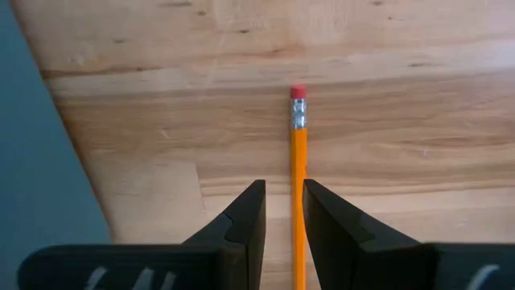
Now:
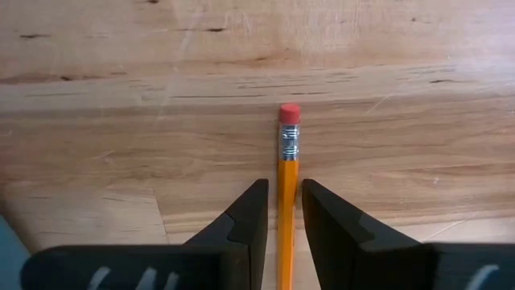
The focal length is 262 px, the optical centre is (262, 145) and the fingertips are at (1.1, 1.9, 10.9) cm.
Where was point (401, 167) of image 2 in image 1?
[394, 139]
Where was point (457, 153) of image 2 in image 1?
[441, 126]
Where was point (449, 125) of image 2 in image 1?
[429, 102]
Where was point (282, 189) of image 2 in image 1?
[295, 155]
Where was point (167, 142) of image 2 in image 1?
[207, 118]
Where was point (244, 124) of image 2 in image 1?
[264, 102]
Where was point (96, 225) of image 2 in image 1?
[149, 187]
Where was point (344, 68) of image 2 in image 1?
[338, 57]
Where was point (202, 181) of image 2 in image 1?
[232, 150]
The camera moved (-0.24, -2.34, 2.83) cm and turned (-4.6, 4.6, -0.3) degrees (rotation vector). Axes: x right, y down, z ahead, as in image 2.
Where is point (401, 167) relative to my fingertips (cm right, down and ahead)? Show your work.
In image 1: (394, 139)
Lens distortion: small
Corrected for the turn = (394, 139) rotated by (4.6, -4.6, 0.3) degrees = (369, 119)
Shift in y = 119 - 167 = -48 px
Pixels from centre = 119 - 145 = -26 px
Depth = (focal length * move down - pixels from centre * move ahead) / shift = (262 * (-2.34) - (-26) * 2.83) / (-48) = (-613.08 - (-73.58)) / (-48) = -539.5 / (-48) = 11.2 cm
Right of the camera = (x - centre x) * depth / focal length = (401 - 262) * 11.2 / 262 = 5.9 cm
Down from the camera = (y - centre y) * depth / focal length = (167 - 145) * 11.2 / 262 = 0.9 cm
From the fingertips = (right, down, depth) - fingertips = (5.9, 0.9, 11.2) - (1.1, 1.9, 10.9) = (4.8, -1.0, 0.3) cm
Between the fingers? maybe
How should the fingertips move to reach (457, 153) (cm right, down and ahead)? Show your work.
In image 1: (441, 126)
Lens distortion: small
Corrected for the turn = (441, 126) rotated by (4.6, -4.6, 0.3) degrees = (413, 107)
Shift in y = 107 - 153 = -46 px
Pixels from centre = 107 - 145 = -38 px
Depth = (focal length * move down - pixels from centre * move ahead) / shift = (262 * (-2.34) - (-38) * 2.83) / (-46) = (-613.08 - (-107.54)) / (-46) = -505.54 / (-46) = 11.0 cm
Right of the camera = (x - centre x) * depth / focal length = (457 - 262) * 11.0 / 262 = 8.2 cm
Down from the camera = (y - centre y) * depth / focal length = (153 - 145) * 11.0 / 262 = 0.3 cm
From the fingertips = (right, down, depth) - fingertips = (8.2, 0.3, 11.0) - (1.1, 1.9, 10.9) = (7.1, -1.6, 0.1) cm
Between the fingers? no
